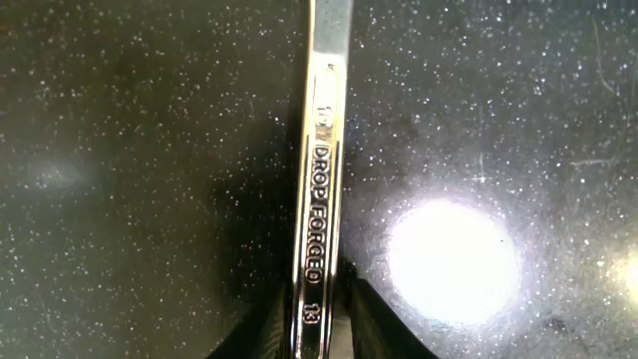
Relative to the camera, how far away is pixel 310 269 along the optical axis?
0.09m

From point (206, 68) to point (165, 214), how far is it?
43 mm

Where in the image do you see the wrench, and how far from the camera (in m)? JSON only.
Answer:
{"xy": [324, 150], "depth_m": 0.090}

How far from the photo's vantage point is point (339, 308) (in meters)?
0.10

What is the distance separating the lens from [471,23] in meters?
0.09

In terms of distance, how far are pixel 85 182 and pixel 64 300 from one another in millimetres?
36

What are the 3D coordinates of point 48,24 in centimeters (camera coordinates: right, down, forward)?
(-7.2, -4.2, 8.7)

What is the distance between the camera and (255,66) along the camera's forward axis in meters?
0.09

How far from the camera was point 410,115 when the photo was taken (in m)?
0.09

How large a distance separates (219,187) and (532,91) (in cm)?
9.5

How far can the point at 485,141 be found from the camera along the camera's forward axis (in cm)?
9.4

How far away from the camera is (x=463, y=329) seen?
0.10 metres

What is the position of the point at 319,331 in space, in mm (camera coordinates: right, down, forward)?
(2, 32, 68)

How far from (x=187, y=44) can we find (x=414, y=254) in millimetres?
88

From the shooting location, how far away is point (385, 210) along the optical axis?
9.5 centimetres
